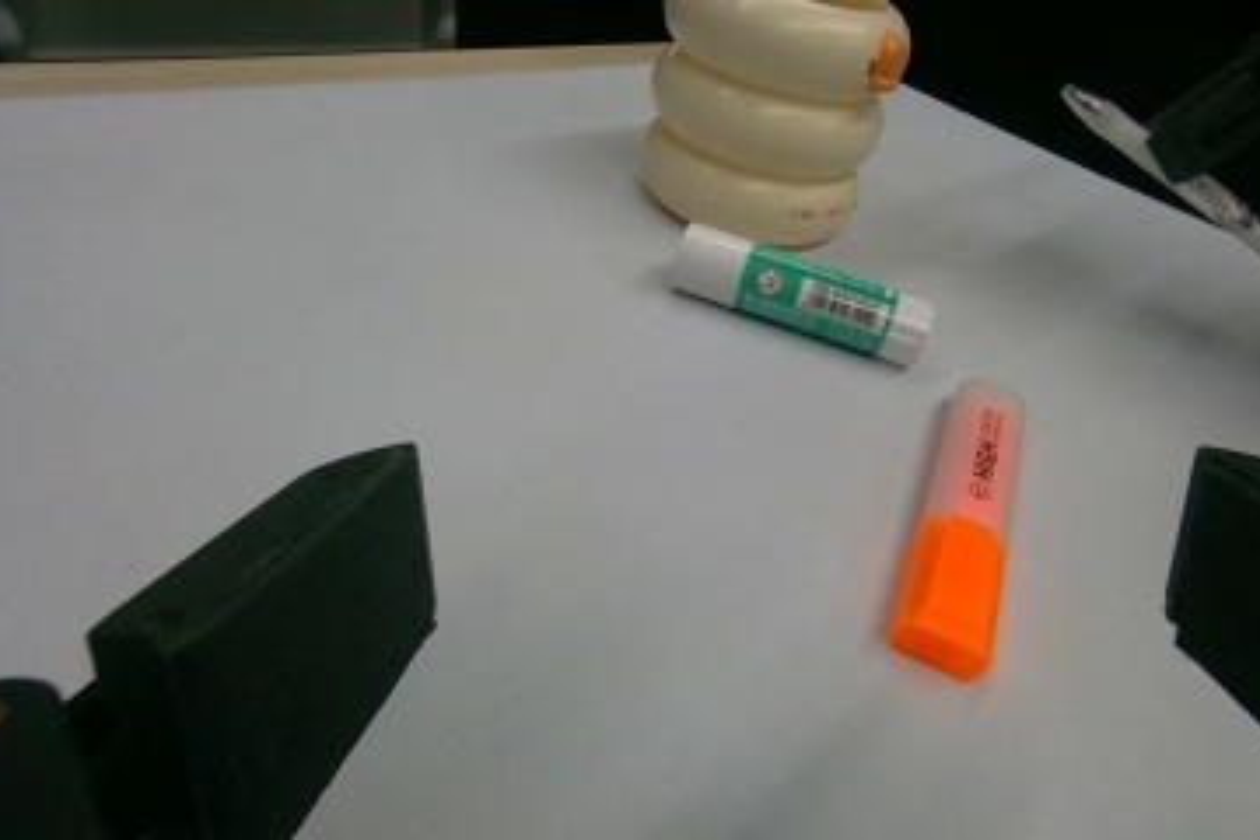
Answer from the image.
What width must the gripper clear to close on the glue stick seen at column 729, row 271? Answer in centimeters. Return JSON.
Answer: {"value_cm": 2.4}
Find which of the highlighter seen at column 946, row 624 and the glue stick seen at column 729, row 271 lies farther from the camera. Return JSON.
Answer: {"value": "glue stick"}
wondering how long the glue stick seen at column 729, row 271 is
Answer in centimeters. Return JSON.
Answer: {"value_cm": 9.7}
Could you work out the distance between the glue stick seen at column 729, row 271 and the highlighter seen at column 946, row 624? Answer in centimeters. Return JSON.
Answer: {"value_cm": 15.3}
